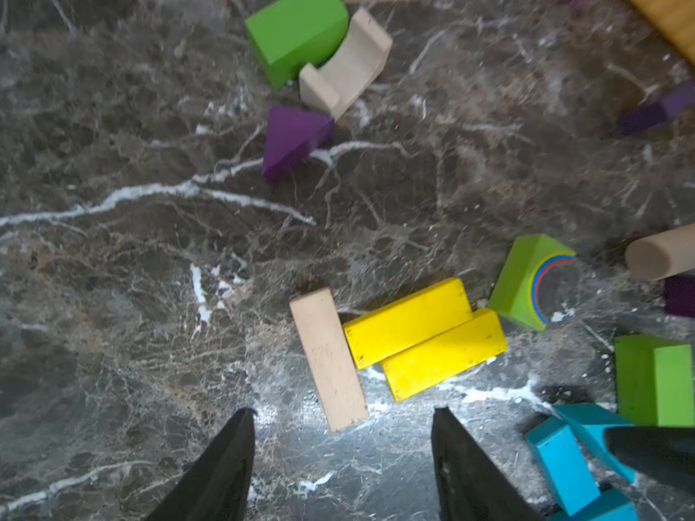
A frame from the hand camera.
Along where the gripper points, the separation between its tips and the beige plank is 8.7 cm.
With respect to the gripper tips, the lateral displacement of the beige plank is 0.9 cm to the left.
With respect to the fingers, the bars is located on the right.
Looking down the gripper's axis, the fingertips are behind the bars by 10.2 cm.
